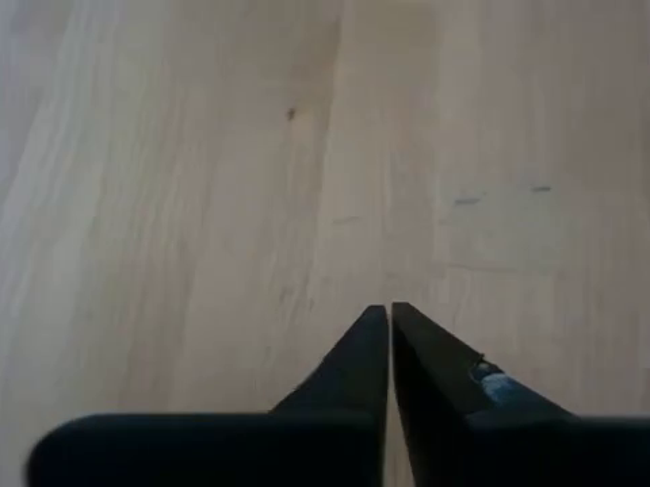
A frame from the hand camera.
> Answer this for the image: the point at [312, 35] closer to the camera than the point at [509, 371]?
no
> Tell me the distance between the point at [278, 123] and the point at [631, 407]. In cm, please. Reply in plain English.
The distance is about 16.0 cm.
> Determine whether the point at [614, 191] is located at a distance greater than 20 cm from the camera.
no
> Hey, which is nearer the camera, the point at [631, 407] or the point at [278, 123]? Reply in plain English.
It looks like the point at [631, 407] is nearer.
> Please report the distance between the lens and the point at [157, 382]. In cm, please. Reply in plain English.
It's about 15.3 cm away.
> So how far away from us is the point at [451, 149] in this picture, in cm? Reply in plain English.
The depth is 16.6 cm.
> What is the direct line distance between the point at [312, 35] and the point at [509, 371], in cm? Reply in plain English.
About 15.6 cm.
